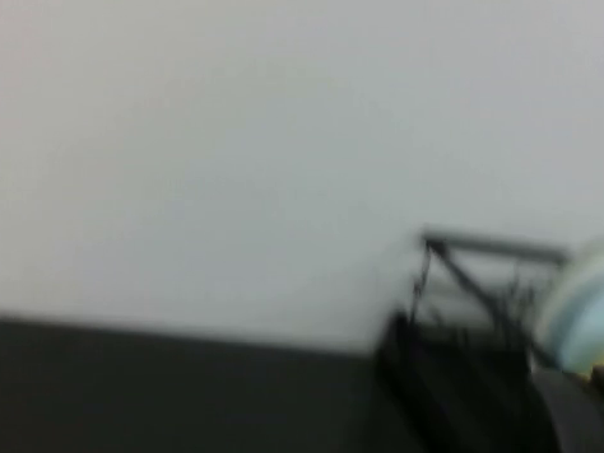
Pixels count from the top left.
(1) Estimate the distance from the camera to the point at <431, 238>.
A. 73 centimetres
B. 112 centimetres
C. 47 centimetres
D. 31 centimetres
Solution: A
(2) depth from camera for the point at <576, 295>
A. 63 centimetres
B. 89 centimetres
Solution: A
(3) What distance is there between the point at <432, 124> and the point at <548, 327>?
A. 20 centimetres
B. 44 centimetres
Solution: A
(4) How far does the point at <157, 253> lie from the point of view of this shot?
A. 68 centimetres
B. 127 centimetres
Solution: A
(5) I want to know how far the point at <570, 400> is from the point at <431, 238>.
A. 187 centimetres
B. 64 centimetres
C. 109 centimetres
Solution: B
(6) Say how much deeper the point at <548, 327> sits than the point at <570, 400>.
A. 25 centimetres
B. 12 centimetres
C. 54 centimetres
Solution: C
